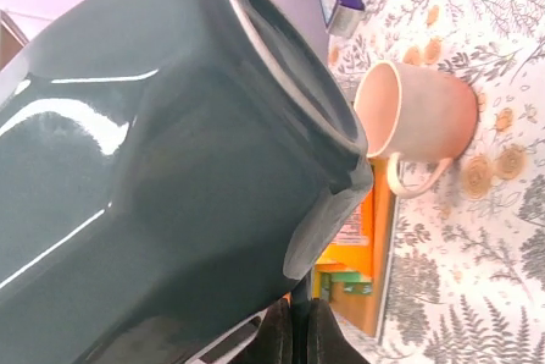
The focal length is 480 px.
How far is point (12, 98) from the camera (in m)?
0.083
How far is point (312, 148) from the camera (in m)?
0.084
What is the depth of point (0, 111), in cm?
8.3
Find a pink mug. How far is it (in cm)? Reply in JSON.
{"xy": [417, 115], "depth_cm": 41.0}
